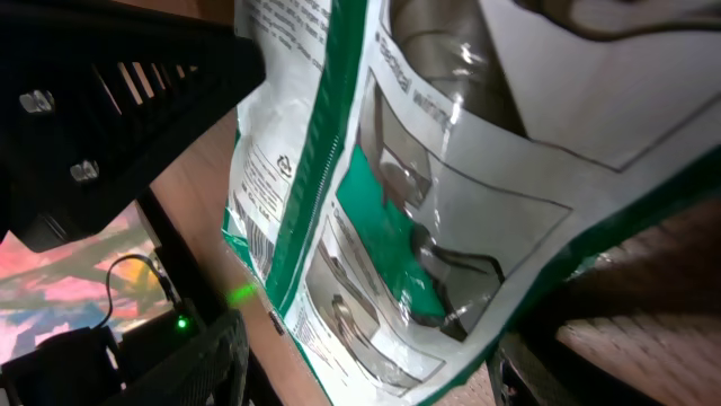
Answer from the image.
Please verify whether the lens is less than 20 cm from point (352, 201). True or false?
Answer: true
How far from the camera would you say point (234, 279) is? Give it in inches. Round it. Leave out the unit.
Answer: 11
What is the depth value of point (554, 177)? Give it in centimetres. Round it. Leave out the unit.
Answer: 6
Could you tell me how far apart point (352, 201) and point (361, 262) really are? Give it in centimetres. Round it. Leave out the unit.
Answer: 2
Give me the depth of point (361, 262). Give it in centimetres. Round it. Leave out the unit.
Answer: 11
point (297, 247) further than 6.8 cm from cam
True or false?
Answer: true
